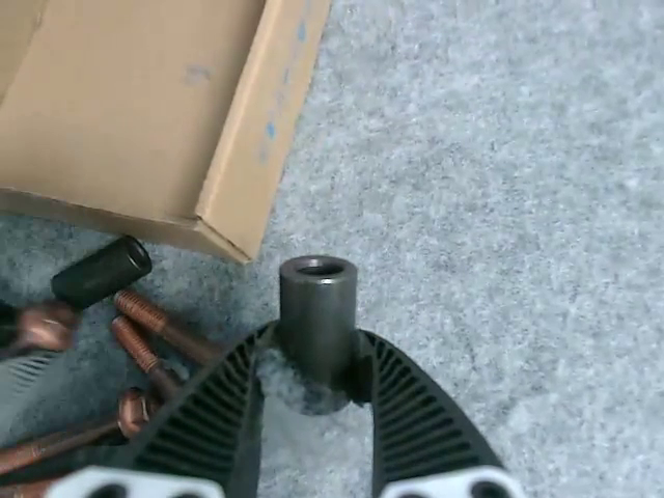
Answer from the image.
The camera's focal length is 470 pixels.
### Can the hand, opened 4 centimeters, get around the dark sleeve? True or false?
true

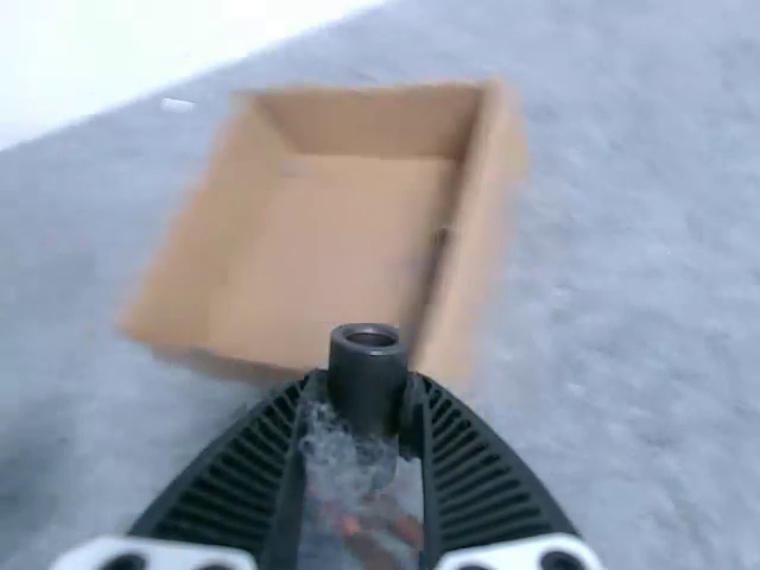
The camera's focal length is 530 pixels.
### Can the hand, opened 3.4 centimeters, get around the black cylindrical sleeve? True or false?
true

